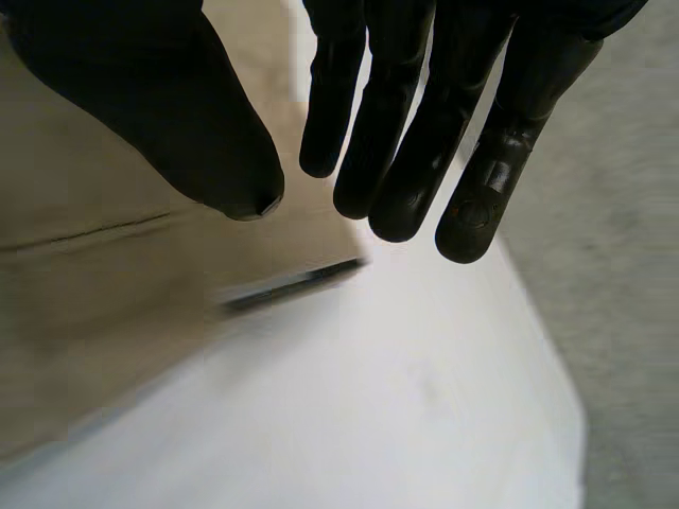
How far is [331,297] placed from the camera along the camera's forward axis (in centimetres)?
29.0

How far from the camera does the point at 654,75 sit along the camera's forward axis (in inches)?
20.16

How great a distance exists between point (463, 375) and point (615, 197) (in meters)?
0.366

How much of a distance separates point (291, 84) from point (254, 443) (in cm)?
27.2

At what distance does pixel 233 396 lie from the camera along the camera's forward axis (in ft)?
0.678

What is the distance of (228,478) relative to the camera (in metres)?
0.189

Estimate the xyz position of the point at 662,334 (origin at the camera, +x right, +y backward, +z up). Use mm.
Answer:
(444, -563, -114)

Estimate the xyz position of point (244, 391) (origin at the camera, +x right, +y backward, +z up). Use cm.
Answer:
(-4.6, -21.2, -7.2)

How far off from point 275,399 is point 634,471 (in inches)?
26.29

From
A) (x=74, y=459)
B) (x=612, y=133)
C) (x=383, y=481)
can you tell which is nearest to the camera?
(x=74, y=459)

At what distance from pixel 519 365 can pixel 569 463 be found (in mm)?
133

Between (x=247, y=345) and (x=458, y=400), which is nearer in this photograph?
(x=247, y=345)

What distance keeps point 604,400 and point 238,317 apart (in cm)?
63.0

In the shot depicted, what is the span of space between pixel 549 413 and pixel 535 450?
93mm

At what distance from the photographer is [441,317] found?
0.398 metres

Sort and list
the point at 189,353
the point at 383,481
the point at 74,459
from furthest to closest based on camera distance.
the point at 383,481 → the point at 189,353 → the point at 74,459

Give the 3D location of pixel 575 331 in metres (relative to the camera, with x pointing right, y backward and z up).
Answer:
(0.360, -0.622, -0.121)

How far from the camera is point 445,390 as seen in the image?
35.1 cm

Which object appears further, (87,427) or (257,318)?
(257,318)

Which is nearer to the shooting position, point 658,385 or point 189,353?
point 189,353

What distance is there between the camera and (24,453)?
0.142 m

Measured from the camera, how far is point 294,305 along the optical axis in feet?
0.856

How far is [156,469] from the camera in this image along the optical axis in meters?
0.169
